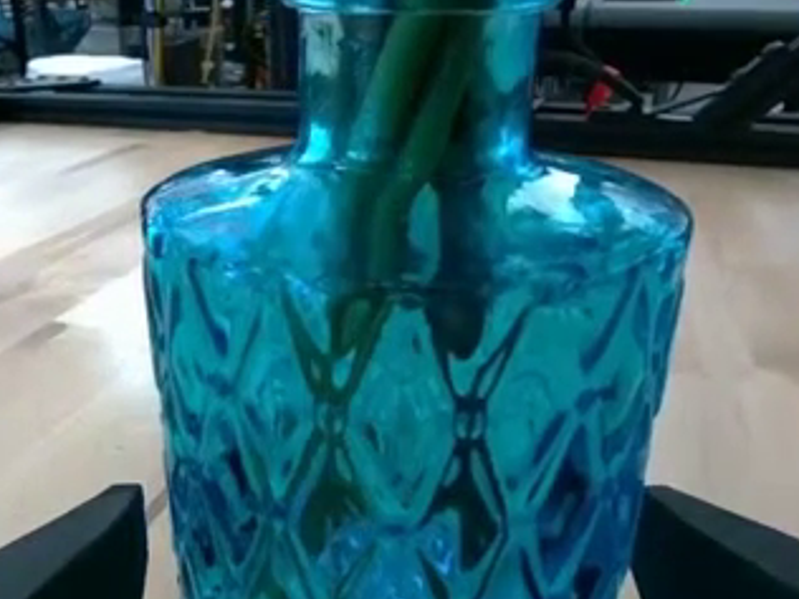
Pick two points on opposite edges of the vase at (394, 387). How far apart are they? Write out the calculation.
True size ≈ 5.5 cm
Opposite edges: (160, 387), (663, 387)
Apparent size = 663 − 160 = 503 px
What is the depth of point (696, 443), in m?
0.206
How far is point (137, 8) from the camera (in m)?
1.032
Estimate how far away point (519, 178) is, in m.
0.083
